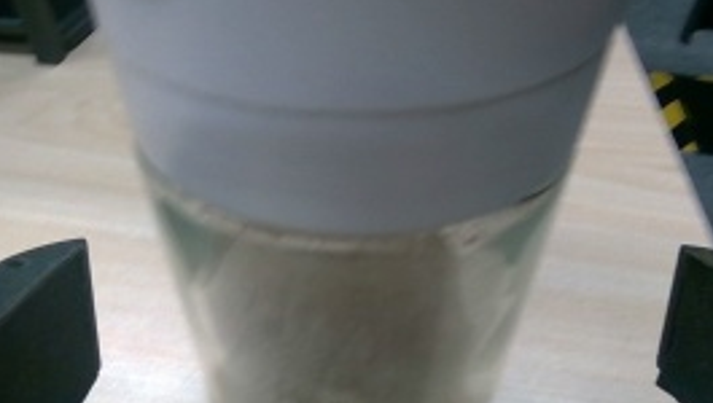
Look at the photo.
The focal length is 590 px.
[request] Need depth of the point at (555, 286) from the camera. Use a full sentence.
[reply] Looking through the camera, the point at (555, 286) is about 21.0 centimetres away.
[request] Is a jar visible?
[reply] yep
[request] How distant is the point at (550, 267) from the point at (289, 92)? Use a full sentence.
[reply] distance from the point at (289, 92) to the point at (550, 267) is roughly 17.5 centimetres
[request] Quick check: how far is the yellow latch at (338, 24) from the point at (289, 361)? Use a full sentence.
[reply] The camera can't see the yellow latch from here.
